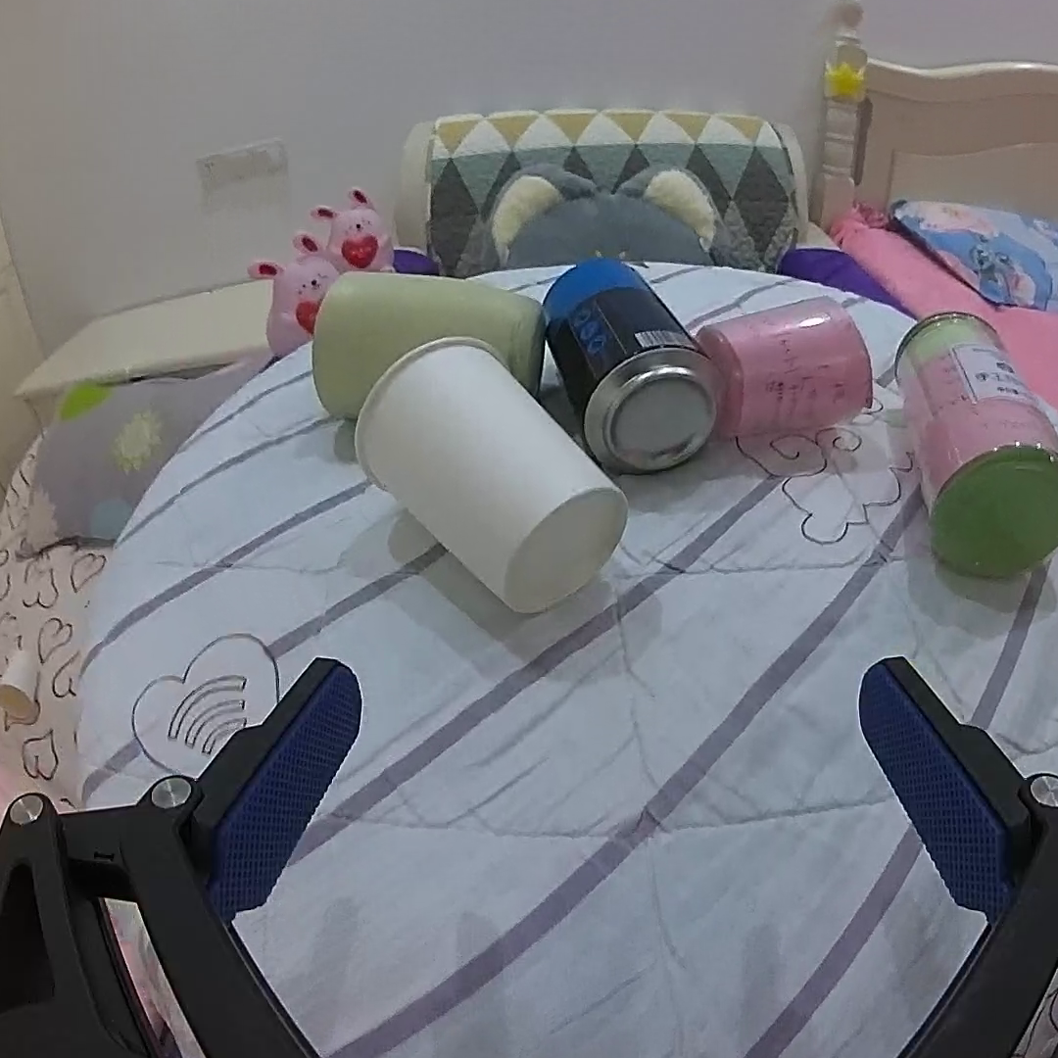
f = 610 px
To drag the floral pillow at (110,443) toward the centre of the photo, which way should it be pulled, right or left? right
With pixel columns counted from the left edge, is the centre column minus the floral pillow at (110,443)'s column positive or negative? positive
